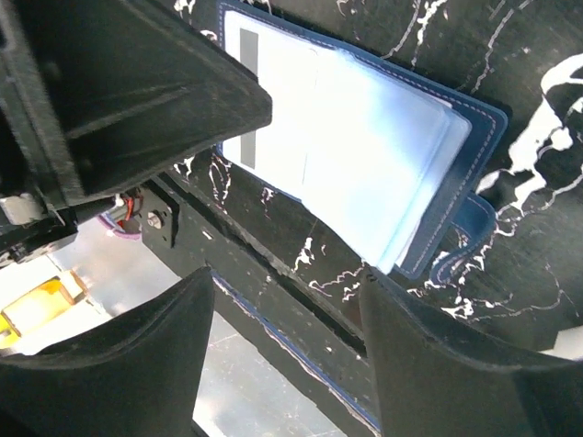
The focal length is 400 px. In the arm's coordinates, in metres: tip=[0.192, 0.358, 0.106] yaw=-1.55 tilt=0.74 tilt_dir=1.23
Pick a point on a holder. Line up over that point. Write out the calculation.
Holder: at (360, 172)
Where the gripper would land: (385, 189)
Gap right in the picture ≈ -0.016 m
Gap up in the picture ≈ 0.003 m
Picture right, in the arm's axes = (cos(yaw), sin(yaw)) = (cos(-1.55), sin(-1.55)) = (0.021, -1.000)
Picture up, in the arm's axes = (-sin(yaw), cos(yaw)) = (1.000, 0.021)
Move = gap right * picture right + gap up * picture up = -0.016 * (0.021, -1.000) + 0.003 * (1.000, 0.021) = (0.003, 0.016) m
Target = tip + move = (0.192, 0.358) + (0.003, 0.016) = (0.195, 0.374) m
Length of the move = sqrt(0.003^2 + 0.016^2) = 0.016 m
Already lined up (within 0.02 m)? 0.016 < 0.02, so yes
